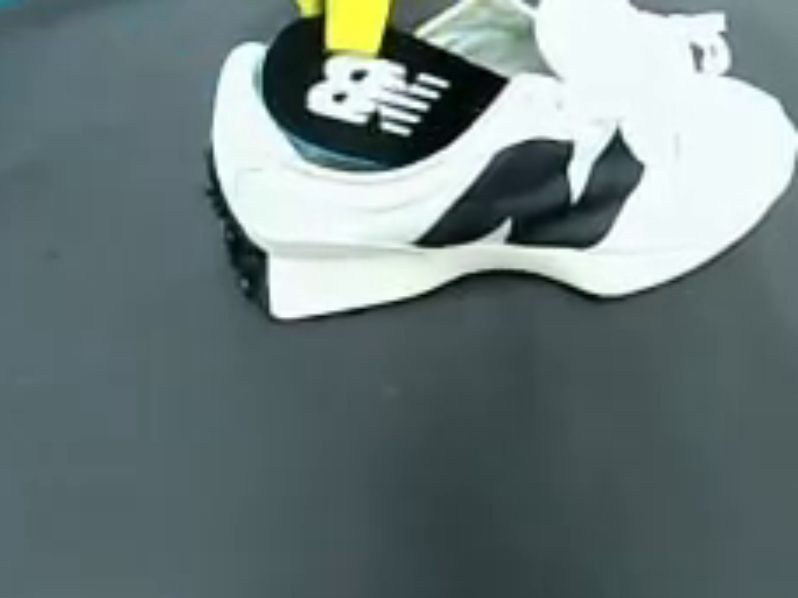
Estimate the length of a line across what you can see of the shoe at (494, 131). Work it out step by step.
Physical span ≈ 12.7 cm
Opposite edges: (461, 5), (533, 275)
Apparent span = sqrt((533 - 461)^2 + (275 - 5)^2) = 279 px
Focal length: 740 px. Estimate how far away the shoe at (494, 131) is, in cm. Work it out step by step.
Depth = focal length * physical span / apparent span = 740 * 12.7 / 279 = 33.7 cm
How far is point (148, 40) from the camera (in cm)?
41.2
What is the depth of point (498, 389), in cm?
32.8
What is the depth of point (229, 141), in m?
0.27
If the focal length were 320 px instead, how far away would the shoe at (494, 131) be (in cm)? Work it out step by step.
Depth = focal length * physical span / apparent span = 320 * 12.7 / 279 = 14.6 cm
